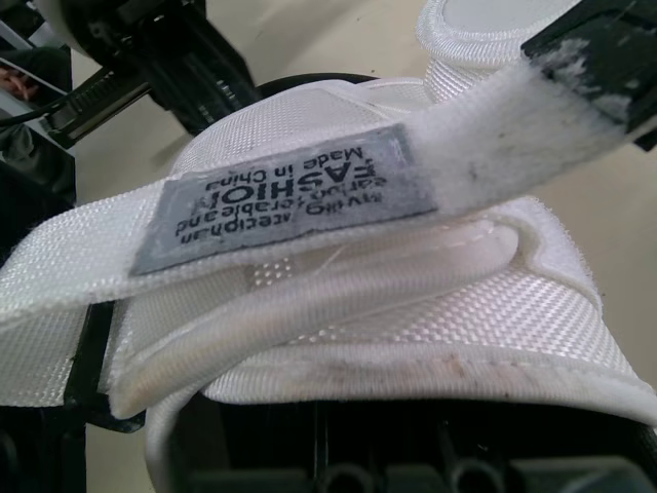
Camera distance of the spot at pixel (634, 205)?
Close to 0.119 m.

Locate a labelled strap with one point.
(286, 190)

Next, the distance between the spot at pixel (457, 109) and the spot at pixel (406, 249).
roughly 0.024 m

